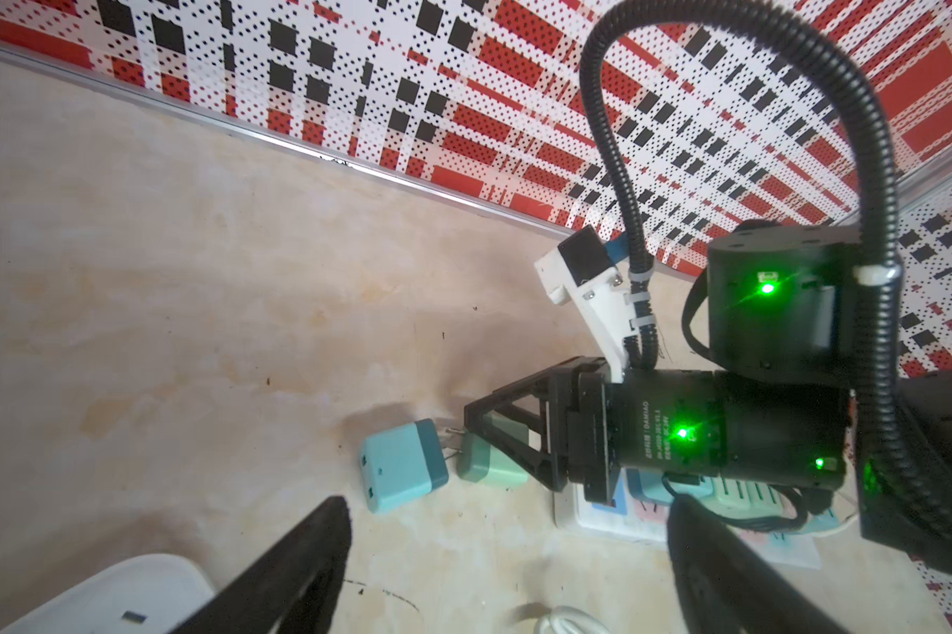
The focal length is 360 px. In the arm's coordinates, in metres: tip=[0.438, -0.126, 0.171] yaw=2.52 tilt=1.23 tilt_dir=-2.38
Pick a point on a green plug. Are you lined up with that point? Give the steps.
Green plug: at (488, 466)
Spot straight below the gripper: (374, 590)
Gap right in the image ≈ 0.055 m
Gap up in the image ≈ 0.063 m
Image right, in the arm's axes = (cos(yaw), sin(yaw)) = (cos(2.52), sin(2.52)) = (-0.813, 0.582)
Image up, in the arm's axes = (-sin(yaw), cos(yaw)) = (-0.582, -0.813)
Move = gap right * image right + gap up * image up = 0.055 * (-0.813, 0.582) + 0.063 * (-0.582, -0.813) = (-0.081, -0.019) m
New position = tip + move = (0.438, -0.126) + (-0.081, -0.019) = (0.357, -0.145) m
Distance to move = sqrt((-0.081)^2 + (-0.019)^2) = 0.083 m
Lined up (within 0.02 m)? 0.083 >= 0.02, so no
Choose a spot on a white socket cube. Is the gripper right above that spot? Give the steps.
White socket cube: at (103, 593)
Spot straight below the gripper: (374, 590)
Gap right in the image ≈ -0.107 m
Gap up in the image ≈ -0.007 m
Image right, in the arm's axes = (cos(yaw), sin(yaw)) = (cos(2.52), sin(2.52)) = (-0.813, 0.582)
Image up, in the arm's axes = (-sin(yaw), cos(yaw)) = (-0.582, -0.813)
Move = gap right * image right + gap up * image up = -0.107 * (-0.813, 0.582) + (-0.007) * (-0.582, -0.813) = (0.091, -0.057) m
New position = tip + move = (0.438, -0.126) + (0.091, -0.057) = (0.529, -0.183) m
Distance to move = sqrt(0.091^2 + (-0.057)^2) = 0.107 m
Lined up (within 0.02 m)? 0.107 >= 0.02, so no
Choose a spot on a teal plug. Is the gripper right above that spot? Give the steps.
Teal plug: at (402, 472)
Spot straight below the gripper: (374, 590)
Gap right in the image ≈ -0.002 m
Gap up in the image ≈ 0.050 m
Image right, in the arm's axes = (cos(yaw), sin(yaw)) = (cos(2.52), sin(2.52)) = (-0.813, 0.582)
Image up, in the arm's axes = (-sin(yaw), cos(yaw)) = (-0.582, -0.813)
Move = gap right * image right + gap up * image up = -0.002 * (-0.813, 0.582) + 0.050 * (-0.582, -0.813) = (-0.027, -0.042) m
New position = tip + move = (0.438, -0.126) + (-0.027, -0.042) = (0.411, -0.168) m
Distance to move = sqrt((-0.027)^2 + (-0.042)^2) = 0.050 m
Lined up (within 0.02 m)? 0.050 >= 0.02, so no
